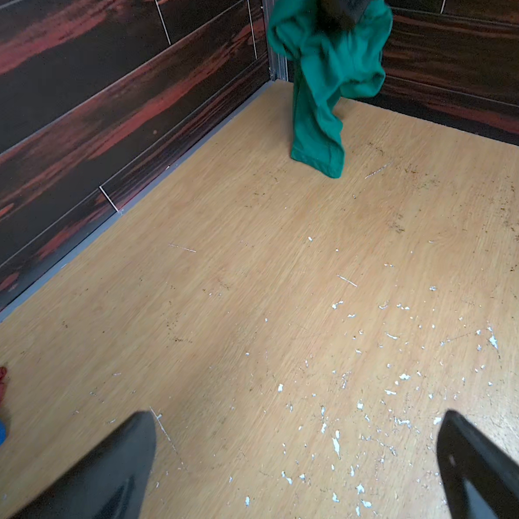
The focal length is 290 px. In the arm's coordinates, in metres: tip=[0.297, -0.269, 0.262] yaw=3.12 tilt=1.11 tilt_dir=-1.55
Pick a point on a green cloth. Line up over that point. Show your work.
Green cloth: at (336, 59)
Going straight down, the gripper lands at: (303, 472)
Gap right in the image ~ 0.075 m
Gap up in the image ~ 0.431 m
Image right, in the arm's axes = (cos(yaw), sin(yaw)) = (cos(3.12), sin(3.12)) = (-1.000, 0.022)
Image up, in the arm's axes = (-sin(yaw), cos(yaw)) = (-0.022, -1.000)
Move = gap right * image right + gap up * image up = 0.075 * (-1.000, 0.022) + 0.431 * (-0.022, -1.000) = (-0.084, -0.429) m
Target = tip + move = (0.297, -0.269) + (-0.084, -0.429) = (0.213, -0.698) m
Distance to move = sqrt((-0.084)**2 + (-0.429)**2) = 0.437 m
Lined up before moving (within 0.02 m)? 0.437 >= 0.02, so no
